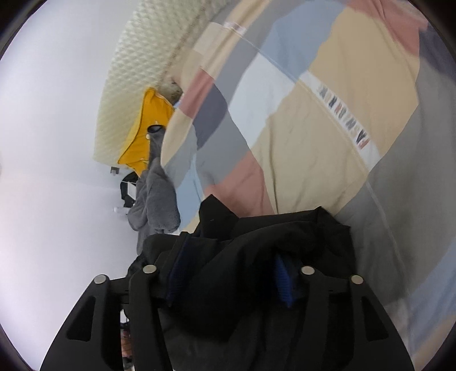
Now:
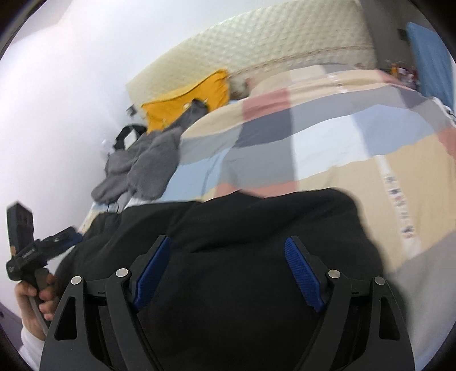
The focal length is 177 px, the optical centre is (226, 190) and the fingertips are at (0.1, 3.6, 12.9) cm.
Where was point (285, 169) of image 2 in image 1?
[239, 143]
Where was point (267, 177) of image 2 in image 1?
[230, 161]
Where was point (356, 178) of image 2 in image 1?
[293, 115]
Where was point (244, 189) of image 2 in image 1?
[221, 182]
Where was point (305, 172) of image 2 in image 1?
[251, 137]
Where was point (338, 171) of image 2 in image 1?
[275, 118]
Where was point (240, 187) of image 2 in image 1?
[218, 183]
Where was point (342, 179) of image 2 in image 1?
[281, 125]
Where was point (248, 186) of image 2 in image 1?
[222, 177]
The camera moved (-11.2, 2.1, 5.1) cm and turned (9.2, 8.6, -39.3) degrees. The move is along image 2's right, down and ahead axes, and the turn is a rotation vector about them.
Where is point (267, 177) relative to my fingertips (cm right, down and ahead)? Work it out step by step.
Same point in image 1: (230, 161)
Lens distortion: small
With the camera's turn undone = (230, 161) rotated by (-9.2, -8.6, 39.3) degrees = (213, 188)
Shift in x = 213 - 267 = -54 px
Pixels from centre = 213 - 226 = -13 px
Depth = (focal length * move right - pixels from centre * move ahead) / shift = (177 * (-11.2) - (-13) * 5.1) / (-54) = (-1982.4 - (-66.3)) / (-54) = -1916.1 / (-54) = 35.5 cm
Right of the camera ≈ 8.4 cm
Down from the camera ≈ -2.6 cm
Offset = (right, down, depth) - fingertips = (8.4, -2.6, 35.5) - (0.1, 3.6, 12.9) = (8.3, -6.2, 22.6) cm
Between the fingers? no
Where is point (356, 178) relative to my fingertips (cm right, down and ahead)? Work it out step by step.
Same point in image 1: (293, 115)
Lens distortion: too large to triangulate
Depth ≈ 24.8 cm
Right of the camera ≈ 22.9 cm
Down from the camera ≈ -2.1 cm
Offset = (right, down, depth) - fingertips = (22.9, -2.1, 24.8) - (0.1, 3.6, 12.9) = (22.8, -5.7, 11.9) cm
Between the fingers? no
